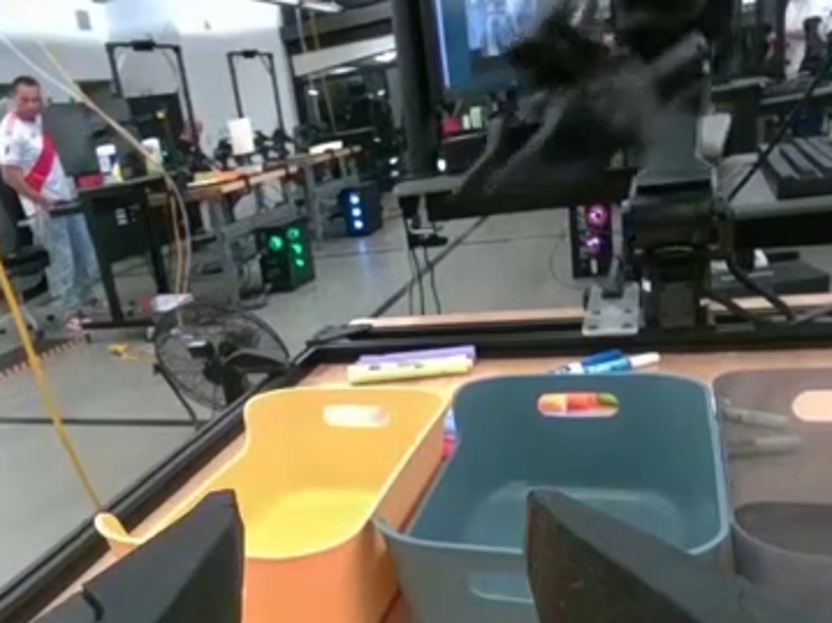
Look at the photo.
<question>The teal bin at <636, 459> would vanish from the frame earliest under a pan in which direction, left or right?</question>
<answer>Left.</answer>
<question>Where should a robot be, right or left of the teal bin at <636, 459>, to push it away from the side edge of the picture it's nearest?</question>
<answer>Right.</answer>
